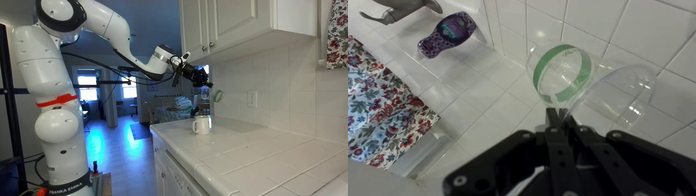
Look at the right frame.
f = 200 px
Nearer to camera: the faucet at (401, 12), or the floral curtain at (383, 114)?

Looks like the floral curtain.

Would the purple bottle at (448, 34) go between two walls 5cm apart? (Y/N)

N.

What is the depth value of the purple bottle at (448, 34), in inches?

Roughly 27.3in.

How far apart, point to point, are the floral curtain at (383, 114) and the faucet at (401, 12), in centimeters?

~51.7cm

